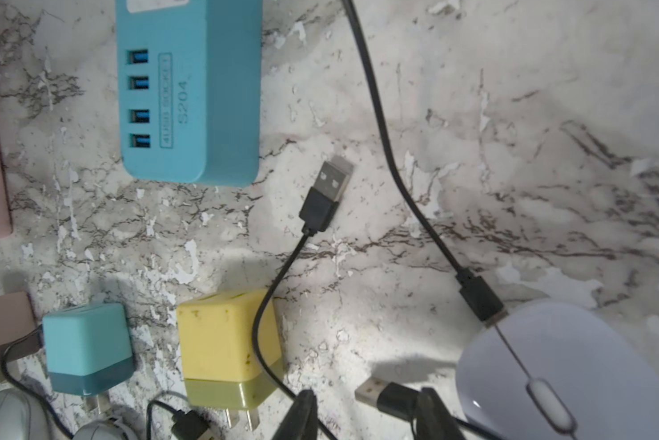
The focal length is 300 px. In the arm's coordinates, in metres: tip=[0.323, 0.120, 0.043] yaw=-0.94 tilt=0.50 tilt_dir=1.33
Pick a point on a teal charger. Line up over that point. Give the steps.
Teal charger: pixel (87, 337)
Spot straight below the gripper: (388, 354)
Gap right in the image ≈ -0.168 m
Gap up in the image ≈ -0.009 m (measured in the arm's xy plane; from this camera angle, the point appears above the landing spot)
Image right, in the arm's axes = (cos(yaw), sin(yaw)) = (cos(-0.94), sin(-0.94)) = (0.590, -0.808)
Image up, in the arm's axes = (-sin(yaw), cos(yaw)) = (0.808, 0.590)
Move = gap right × image right + gap up × image up = -0.168 × (0.590, -0.808) + (-0.009) × (0.808, 0.590) = (-0.106, 0.130) m
Goal = tip + move = (0.323, 0.120) + (-0.106, 0.130) = (0.217, 0.250) m
Length of the move = √((-0.106)² + 0.130²) = 0.168 m
Lined up before moving (within 0.02 m)? 0.168 ≥ 0.02, so no
